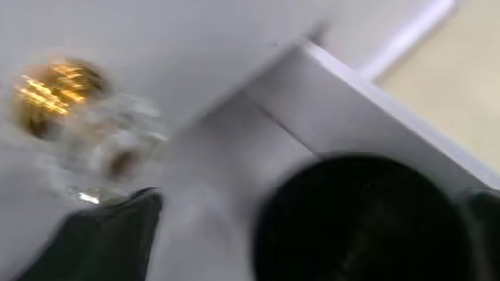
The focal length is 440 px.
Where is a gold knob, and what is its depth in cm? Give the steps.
Location: (54, 87)
Opposite edges: (18, 121), (90, 65)
Apparent span = sqrt((90 - 18)**2 + (121 - 65)**2) = 91 px
True span ~ 1.5 cm
Depth = focal length * true span / apparent span = 440 * 1.5 / 91 = 7.3 cm
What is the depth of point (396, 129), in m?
0.120
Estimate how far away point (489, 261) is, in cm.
9.3
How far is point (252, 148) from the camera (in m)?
0.150
